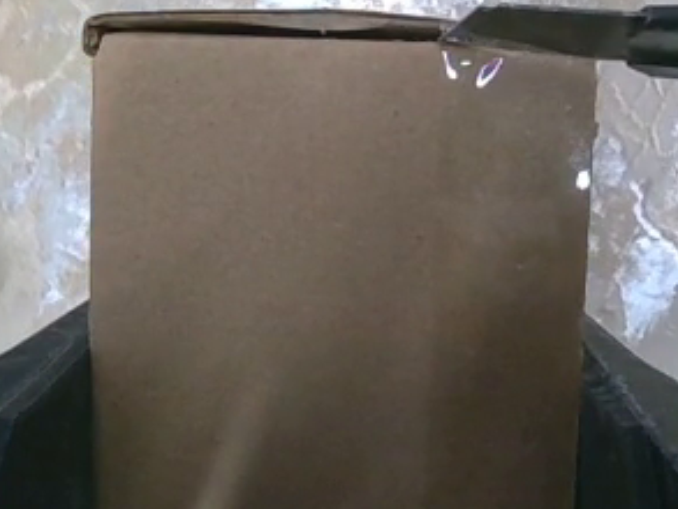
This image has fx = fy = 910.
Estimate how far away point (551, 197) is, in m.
0.106
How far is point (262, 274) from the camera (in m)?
0.108
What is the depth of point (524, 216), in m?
0.106
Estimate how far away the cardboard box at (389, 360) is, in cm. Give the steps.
Physical size: about 5.9 cm
Opposite edges: (96, 360), (579, 360)
Apparent size = 579 - 96 = 483 px
Distance from the camera = focal length * physical size / apparent size = 910 * 5.9 / 483 = 11.1 cm
